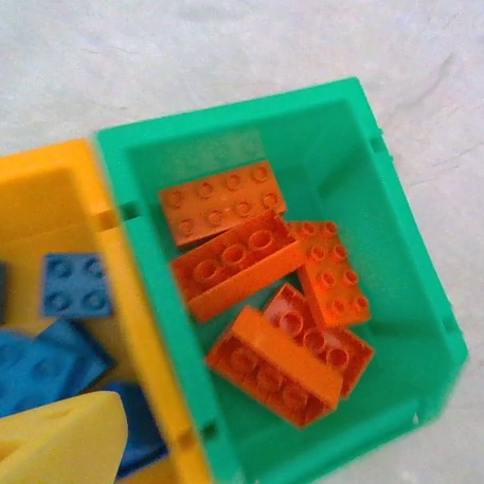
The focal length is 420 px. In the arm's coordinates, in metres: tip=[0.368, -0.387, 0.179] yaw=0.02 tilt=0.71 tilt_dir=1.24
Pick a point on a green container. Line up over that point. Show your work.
Green container: at (415, 266)
Going straight down, the gripper lands at: (236, 374)
Offset right in the image: about 0.073 m
Offset up in the image: about 0.049 m
Image right, in the arm's axes = (cos(yaw), sin(yaw)) = (cos(0.02), sin(0.02)) = (1.000, 0.020)
Image up, in the arm's axes = (-sin(yaw), cos(yaw)) = (-0.020, 1.000)
Move = offset right * image right + offset up * image up = 0.073 * (1.000, 0.020) + 0.049 * (-0.020, 1.000) = (0.072, 0.050) m
Goal = tip + move = (0.368, -0.387) + (0.072, 0.050) = (0.440, -0.337) m
Distance to move = sqrt(0.072^2 + 0.050^2) = 0.088 m
Already lined up (within 0.02 m)? 0.088 >= 0.02, so no
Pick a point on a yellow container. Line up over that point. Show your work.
Yellow container: at (34, 191)
Going straight down, the gripper lands at: (236, 374)
Offset right in the image: about -0.088 m
Offset up in the image: about 0.076 m
Image right, in the arm's axes = (cos(yaw), sin(yaw)) = (cos(0.02), sin(0.02)) = (1.000, 0.020)
Image up, in the arm's axes = (-sin(yaw), cos(yaw)) = (-0.020, 1.000)
Move = offset right * image right + offset up * image up = -0.088 * (1.000, 0.020) + 0.076 * (-0.020, 1.000) = (-0.090, 0.074) m
Goal = tip + move = (0.368, -0.387) + (-0.090, 0.074) = (0.278, -0.313) m
Distance to move = sqrt((-0.090)^2 + 0.074^2) = 0.117 m
Already lined up (within 0.02 m)? 0.117 >= 0.02, so no
